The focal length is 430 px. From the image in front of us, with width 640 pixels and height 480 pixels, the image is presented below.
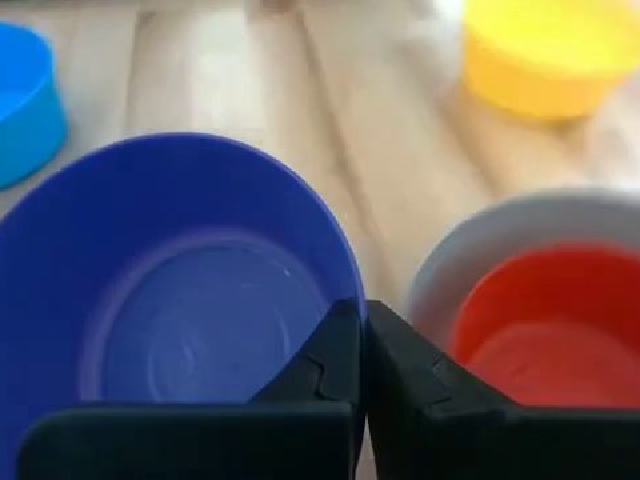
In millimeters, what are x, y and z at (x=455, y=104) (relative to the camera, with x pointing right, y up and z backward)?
(97, 97, -307)

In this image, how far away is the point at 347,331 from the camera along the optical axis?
0.084 m

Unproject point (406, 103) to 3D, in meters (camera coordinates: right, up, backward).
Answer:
(0.061, 0.097, -0.306)

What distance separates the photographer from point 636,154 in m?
0.279

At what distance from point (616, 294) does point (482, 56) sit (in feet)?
0.549

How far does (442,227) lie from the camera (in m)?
0.244

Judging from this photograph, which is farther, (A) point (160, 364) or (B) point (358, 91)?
(B) point (358, 91)

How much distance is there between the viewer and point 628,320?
18.8 cm

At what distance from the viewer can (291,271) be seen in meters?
0.147

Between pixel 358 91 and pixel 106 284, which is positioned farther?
pixel 358 91

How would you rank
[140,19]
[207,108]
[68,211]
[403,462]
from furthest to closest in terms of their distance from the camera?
1. [140,19]
2. [207,108]
3. [68,211]
4. [403,462]

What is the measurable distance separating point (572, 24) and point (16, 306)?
1.224ft

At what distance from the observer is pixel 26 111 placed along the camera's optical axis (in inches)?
9.34

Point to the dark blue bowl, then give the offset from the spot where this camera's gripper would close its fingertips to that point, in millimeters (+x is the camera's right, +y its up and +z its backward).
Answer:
(167, 314), offset (-65, -7, -43)

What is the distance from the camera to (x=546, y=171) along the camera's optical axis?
0.881 feet

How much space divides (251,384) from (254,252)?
44mm

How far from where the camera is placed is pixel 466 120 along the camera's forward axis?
29.6 cm

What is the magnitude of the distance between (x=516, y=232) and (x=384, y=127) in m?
0.138
